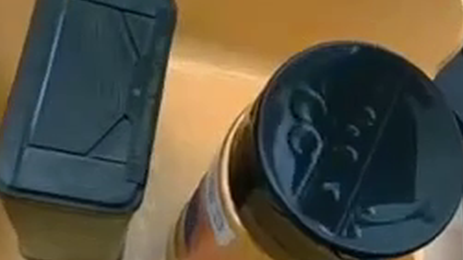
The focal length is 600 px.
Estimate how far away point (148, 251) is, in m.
0.199
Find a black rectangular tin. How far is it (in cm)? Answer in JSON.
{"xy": [82, 104], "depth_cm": 12.6}
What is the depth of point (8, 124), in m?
0.121
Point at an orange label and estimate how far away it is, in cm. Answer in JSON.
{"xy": [224, 246], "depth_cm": 13.6}
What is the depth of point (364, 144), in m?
0.110
